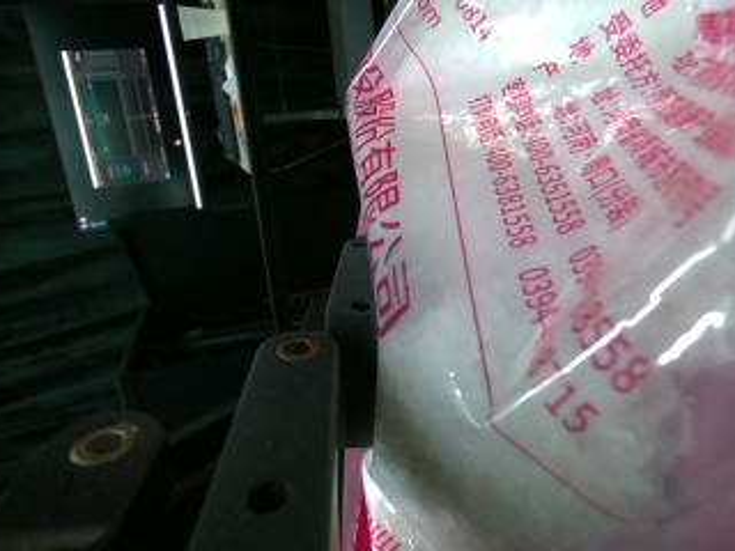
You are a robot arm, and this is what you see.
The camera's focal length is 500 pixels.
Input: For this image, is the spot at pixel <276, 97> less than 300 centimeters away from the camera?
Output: Yes.
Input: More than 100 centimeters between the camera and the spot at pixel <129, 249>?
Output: Yes.
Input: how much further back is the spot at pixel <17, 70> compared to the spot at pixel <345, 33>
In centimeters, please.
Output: 42 centimeters.
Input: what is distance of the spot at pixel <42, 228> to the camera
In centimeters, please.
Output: 200 centimeters.
